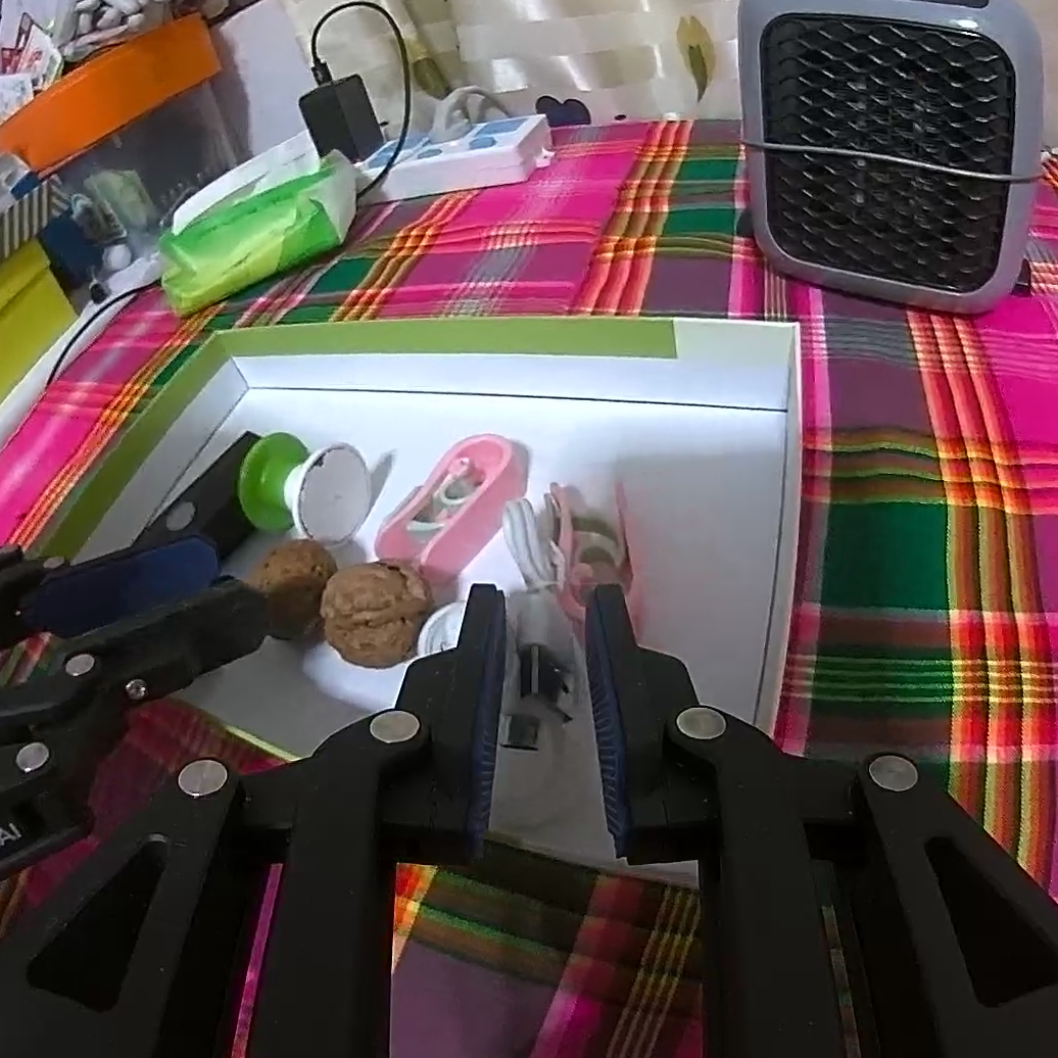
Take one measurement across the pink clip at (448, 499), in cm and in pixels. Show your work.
Actual size ≈ 2.6 cm
Edge pixels: (425, 479), (492, 537)
Size in the image = √((492 − 425)² + (537 − 479)²) = 89 px
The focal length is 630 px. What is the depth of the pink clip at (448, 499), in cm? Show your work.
Distance = focal length × actual size / size in the image = 630 × 2.6 / 89 = 18.4 cm
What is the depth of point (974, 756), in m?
0.108
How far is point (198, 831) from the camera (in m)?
0.055
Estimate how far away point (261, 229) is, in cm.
35.6
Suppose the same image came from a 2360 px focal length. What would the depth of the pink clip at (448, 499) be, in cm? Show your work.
Distance = focal length × actual size / size in the image = 2360 × 2.6 / 89 = 68.9 cm
